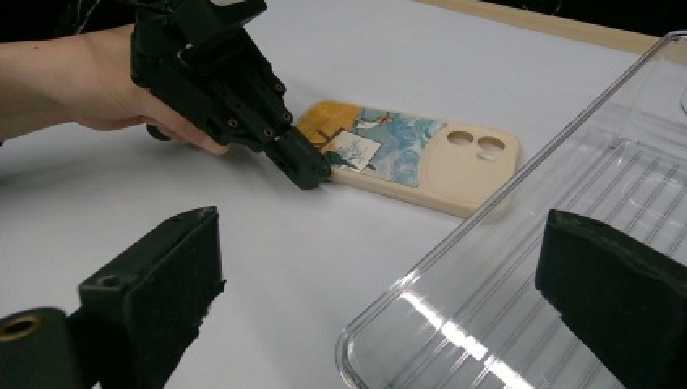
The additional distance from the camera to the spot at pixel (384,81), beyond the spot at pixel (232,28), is 14.2 centimetres.
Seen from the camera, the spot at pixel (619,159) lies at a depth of 23.1 centimetres.
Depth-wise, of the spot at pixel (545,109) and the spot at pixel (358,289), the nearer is the spot at pixel (358,289).
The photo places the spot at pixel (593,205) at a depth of 20.9 centimetres.
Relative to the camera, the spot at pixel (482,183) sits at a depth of 21.8 centimetres.
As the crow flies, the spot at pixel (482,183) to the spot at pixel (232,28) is 17.2 centimetres.
